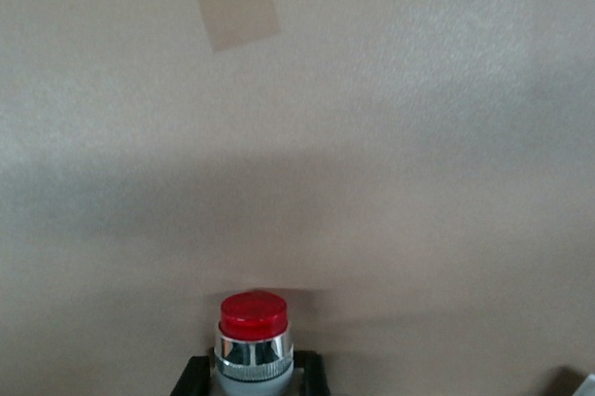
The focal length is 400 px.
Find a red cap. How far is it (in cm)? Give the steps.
Location: (253, 316)
Endpoints: (221, 316), (286, 316)
Span in the image = 286 − 221 = 65 px
True span ≈ 2.2 cm
Distance from the camera = focal length × true span ÷ span in the image = 400 × 2.2 ÷ 65 = 13.5 cm
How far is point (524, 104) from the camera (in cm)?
13.1
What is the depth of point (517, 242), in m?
0.142
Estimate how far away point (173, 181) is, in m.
0.143
